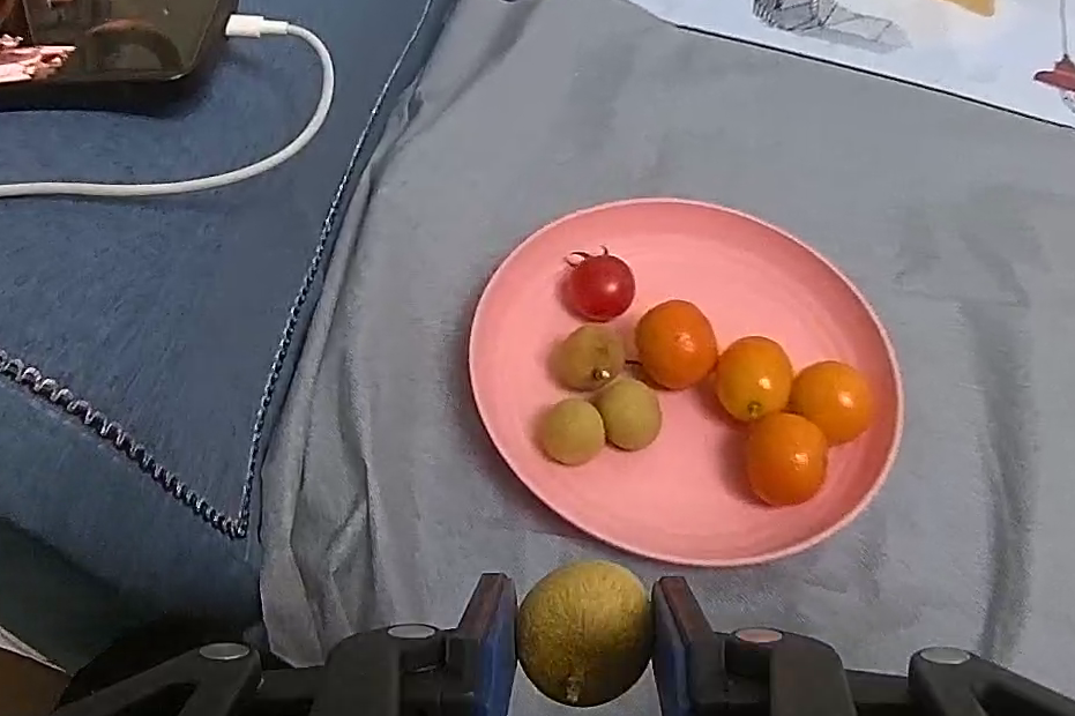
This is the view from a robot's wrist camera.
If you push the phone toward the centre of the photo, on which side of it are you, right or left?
left
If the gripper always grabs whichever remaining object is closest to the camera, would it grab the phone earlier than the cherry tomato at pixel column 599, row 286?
yes
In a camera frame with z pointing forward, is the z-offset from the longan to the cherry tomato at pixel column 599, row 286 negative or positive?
positive
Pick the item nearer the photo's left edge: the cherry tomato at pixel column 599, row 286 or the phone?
the phone
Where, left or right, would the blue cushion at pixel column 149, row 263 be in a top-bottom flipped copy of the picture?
left
